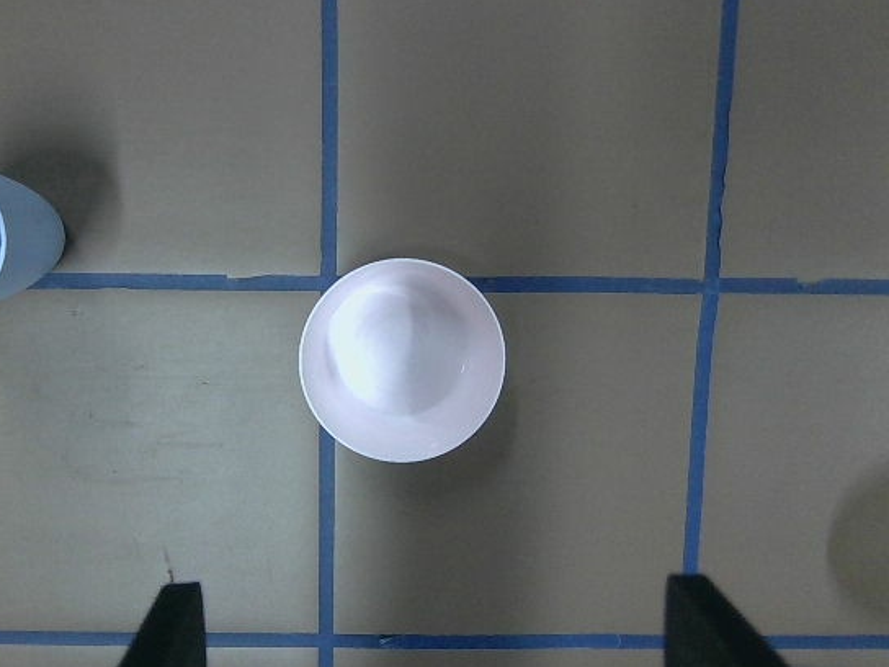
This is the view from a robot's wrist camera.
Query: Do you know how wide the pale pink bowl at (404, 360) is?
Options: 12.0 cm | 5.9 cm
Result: 12.0 cm
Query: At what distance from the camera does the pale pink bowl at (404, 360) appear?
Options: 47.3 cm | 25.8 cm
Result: 47.3 cm
